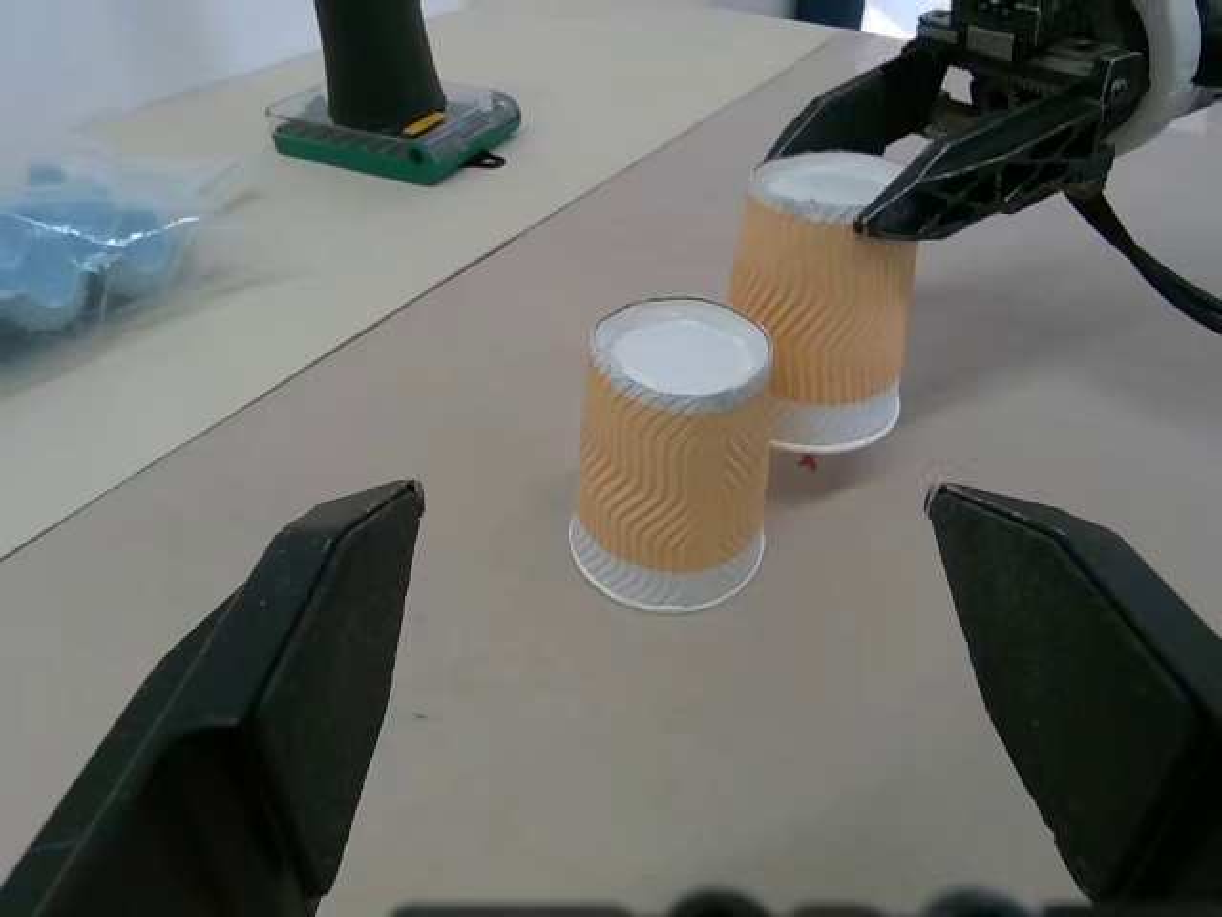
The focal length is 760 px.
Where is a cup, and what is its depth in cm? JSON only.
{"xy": [676, 425], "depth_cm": 21.3}
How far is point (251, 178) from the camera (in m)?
0.495
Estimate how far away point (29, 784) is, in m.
0.211
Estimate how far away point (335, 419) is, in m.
0.323
